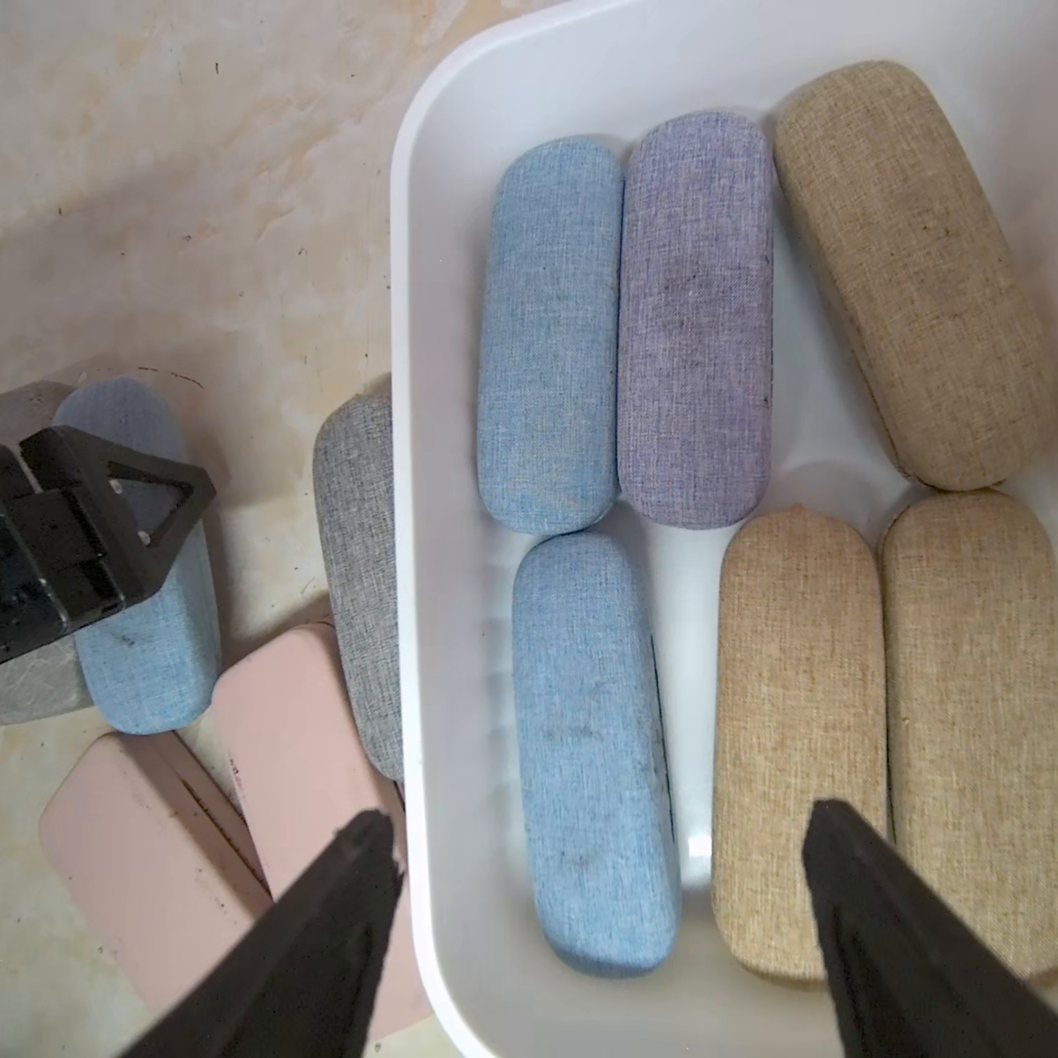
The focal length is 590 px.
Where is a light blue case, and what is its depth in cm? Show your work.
Position in the image: (587, 703)
Endpoints: (520, 764), (662, 748)
Size in pixels = √((662 − 520)² + (764 − 748)²) = 143 px
Actual size ≈ 5.9 cm
Depth = focal length × actual size ÷ size in pixels = 590 × 5.9 ÷ 143 = 24.3 cm
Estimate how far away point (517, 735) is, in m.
0.25
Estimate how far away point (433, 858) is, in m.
0.21
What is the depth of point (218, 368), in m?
0.34
